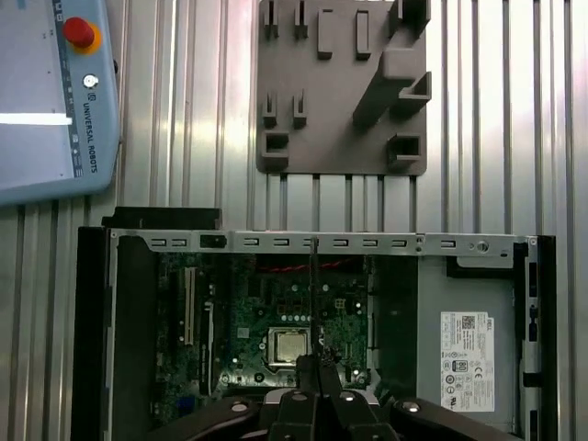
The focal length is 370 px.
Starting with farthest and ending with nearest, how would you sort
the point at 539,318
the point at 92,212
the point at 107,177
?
the point at 92,212
the point at 107,177
the point at 539,318

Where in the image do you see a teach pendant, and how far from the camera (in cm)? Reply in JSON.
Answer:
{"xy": [50, 92], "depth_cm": 41.1}

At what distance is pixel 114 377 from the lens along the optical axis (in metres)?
0.274

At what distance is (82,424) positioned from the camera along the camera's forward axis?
0.262 meters

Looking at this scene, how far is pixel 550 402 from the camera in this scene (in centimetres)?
27.1

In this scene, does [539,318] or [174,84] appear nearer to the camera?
[539,318]

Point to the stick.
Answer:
[314, 286]

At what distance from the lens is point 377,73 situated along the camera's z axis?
0.325 meters

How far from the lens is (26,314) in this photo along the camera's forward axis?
432 millimetres

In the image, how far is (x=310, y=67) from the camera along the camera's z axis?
44.4 cm

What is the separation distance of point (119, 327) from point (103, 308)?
0.025m

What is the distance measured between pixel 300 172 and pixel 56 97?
0.292 m

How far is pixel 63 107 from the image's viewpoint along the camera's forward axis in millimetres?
410

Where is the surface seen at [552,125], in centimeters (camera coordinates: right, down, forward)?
(32.7, -12.6, 45.3)

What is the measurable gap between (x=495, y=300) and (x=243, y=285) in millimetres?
257

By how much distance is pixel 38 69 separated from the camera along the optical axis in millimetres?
412

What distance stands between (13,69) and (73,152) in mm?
120

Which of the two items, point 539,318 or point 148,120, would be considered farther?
point 148,120

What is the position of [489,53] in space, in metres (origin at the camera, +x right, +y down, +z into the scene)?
(0.249, -0.217, 0.456)
